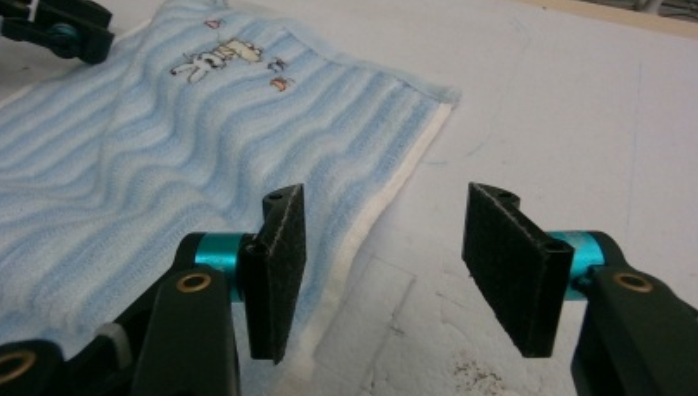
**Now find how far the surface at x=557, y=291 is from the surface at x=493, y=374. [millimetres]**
77 millimetres.

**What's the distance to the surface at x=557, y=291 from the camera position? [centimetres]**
6.9 centimetres.

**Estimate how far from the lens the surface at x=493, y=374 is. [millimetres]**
131 millimetres.

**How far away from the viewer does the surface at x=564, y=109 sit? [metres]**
0.219 metres.

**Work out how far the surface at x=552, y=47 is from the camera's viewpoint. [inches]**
10.2 inches.

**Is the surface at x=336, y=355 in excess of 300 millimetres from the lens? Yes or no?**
No.

